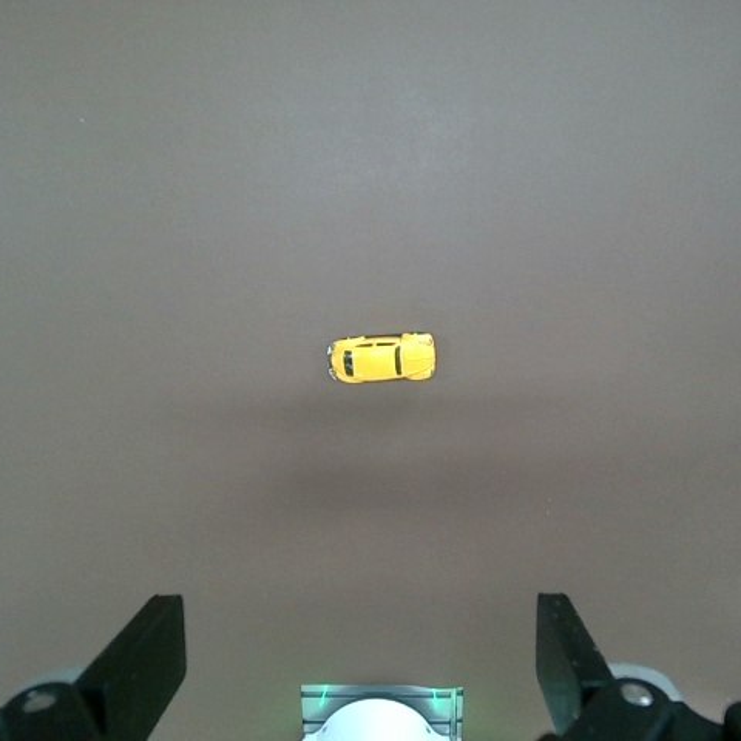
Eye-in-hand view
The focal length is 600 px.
Measure the gap from the fingertips to the yellow beetle car at (362, 358). (Unit: m) No need to be exact. 0.44
